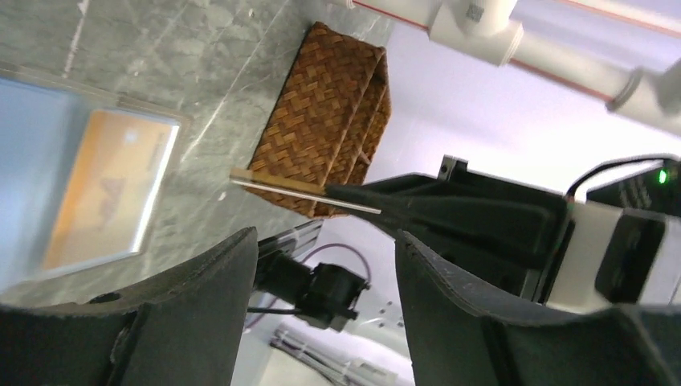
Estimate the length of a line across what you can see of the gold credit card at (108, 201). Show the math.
Physical span: about 8.7 cm
Opposite edges: (90, 261), (136, 115)
Span in the image = sqrt((136 - 90)^2 + (261 - 115)^2) = 153 px
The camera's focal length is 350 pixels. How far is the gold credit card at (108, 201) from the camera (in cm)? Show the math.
Distance from the camera = focal length * physical span / span in the image = 350 * 8.7 / 153 = 19.9 cm
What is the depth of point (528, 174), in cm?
70.1
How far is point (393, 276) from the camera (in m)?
0.770
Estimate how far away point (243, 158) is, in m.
0.337
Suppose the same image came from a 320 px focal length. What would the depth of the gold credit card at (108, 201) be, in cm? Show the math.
Distance from the camera = focal length * physical span / span in the image = 320 * 8.7 / 153 = 18.2 cm
